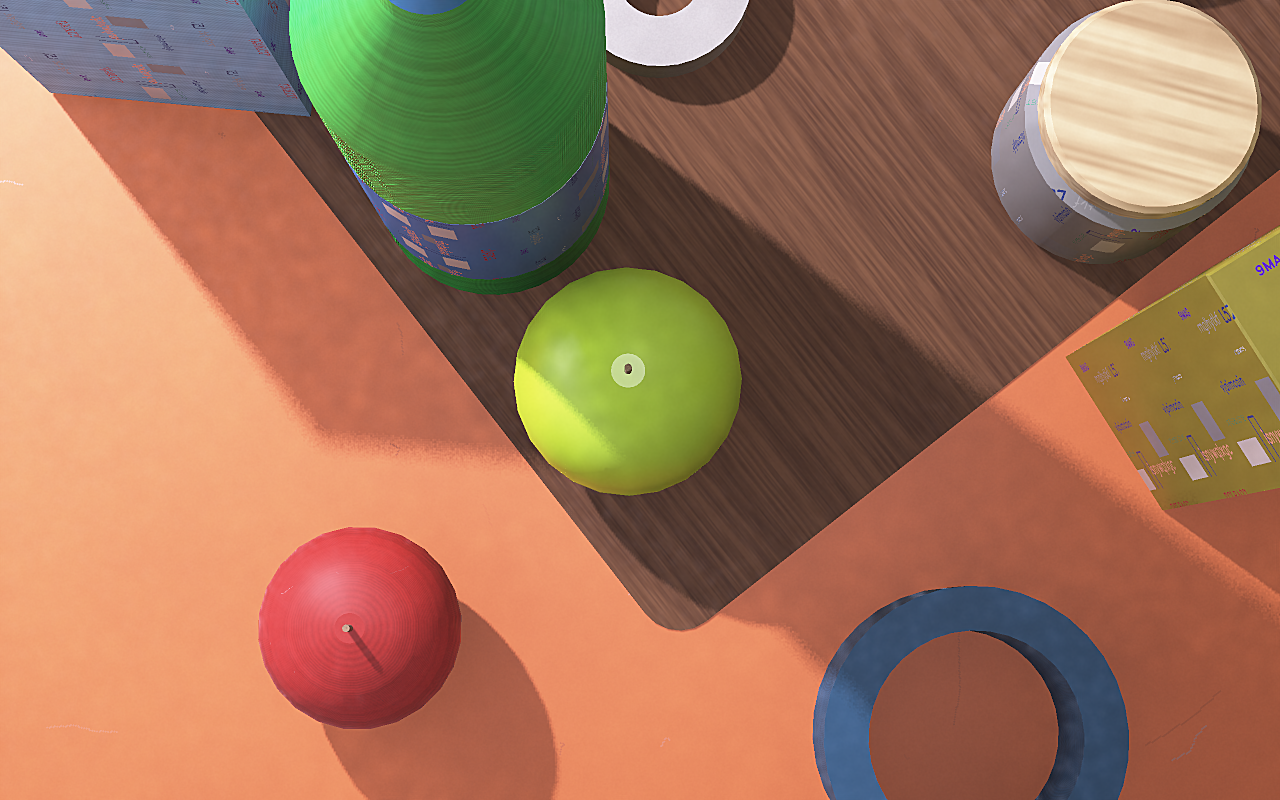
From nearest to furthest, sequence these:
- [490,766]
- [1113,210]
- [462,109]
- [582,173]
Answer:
[462,109] < [582,173] < [1113,210] < [490,766]

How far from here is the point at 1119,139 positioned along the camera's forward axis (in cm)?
76.9

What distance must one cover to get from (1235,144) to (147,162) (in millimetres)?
400

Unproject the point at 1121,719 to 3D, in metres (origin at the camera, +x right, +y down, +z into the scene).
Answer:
(0.169, 0.112, 0.801)

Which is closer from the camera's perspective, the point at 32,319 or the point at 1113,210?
the point at 1113,210

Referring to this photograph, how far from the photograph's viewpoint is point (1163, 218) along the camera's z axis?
783 mm

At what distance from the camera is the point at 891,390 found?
859 millimetres

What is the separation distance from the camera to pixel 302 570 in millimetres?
795

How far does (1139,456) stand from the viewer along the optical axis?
2.760 feet

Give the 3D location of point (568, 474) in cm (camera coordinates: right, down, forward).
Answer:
(-2.5, 2.6, 80.9)

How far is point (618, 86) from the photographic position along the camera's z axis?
869 millimetres

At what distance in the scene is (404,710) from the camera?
80.1cm

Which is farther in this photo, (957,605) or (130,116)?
(130,116)

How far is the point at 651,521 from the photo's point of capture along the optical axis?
85.3cm

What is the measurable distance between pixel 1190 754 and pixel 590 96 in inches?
14.56

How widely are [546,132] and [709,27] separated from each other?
23.9 cm

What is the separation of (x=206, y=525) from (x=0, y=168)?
15.8cm
